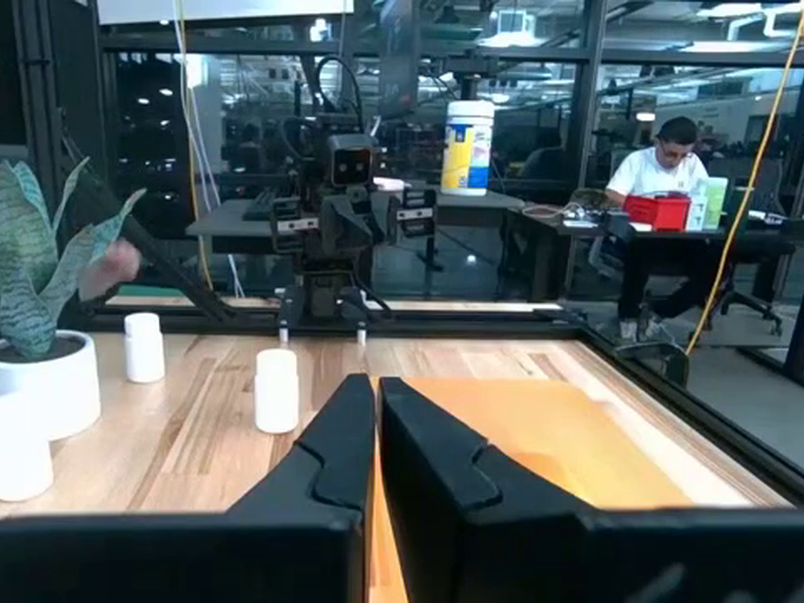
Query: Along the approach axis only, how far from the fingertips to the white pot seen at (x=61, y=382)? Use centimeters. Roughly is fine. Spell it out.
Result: Thirty-three centimetres
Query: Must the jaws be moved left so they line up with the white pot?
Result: Yes
